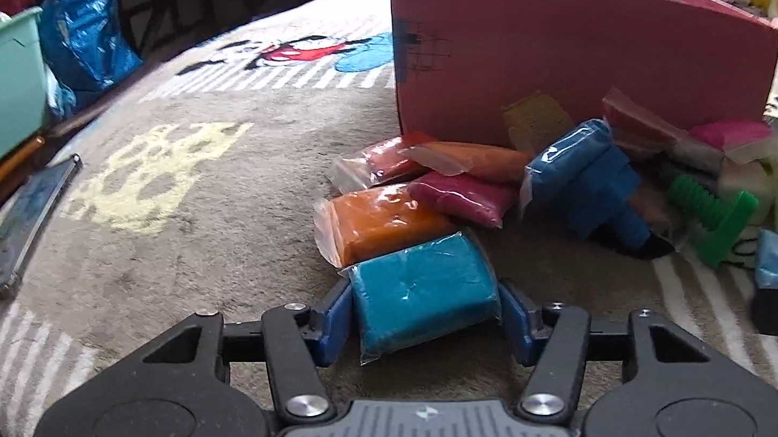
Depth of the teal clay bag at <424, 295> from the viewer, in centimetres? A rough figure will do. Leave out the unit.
13

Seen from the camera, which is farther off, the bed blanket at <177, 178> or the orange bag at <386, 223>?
bed blanket

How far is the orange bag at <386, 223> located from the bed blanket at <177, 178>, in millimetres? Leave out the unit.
163

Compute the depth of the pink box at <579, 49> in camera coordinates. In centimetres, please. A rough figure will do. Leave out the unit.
21

